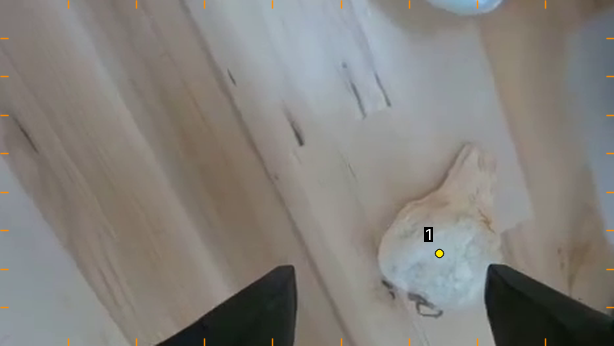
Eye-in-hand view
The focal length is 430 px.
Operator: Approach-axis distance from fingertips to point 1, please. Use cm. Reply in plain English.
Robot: Point 1: 3.3 centimetres.
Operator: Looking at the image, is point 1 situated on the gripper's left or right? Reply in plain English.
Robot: My answer: right.
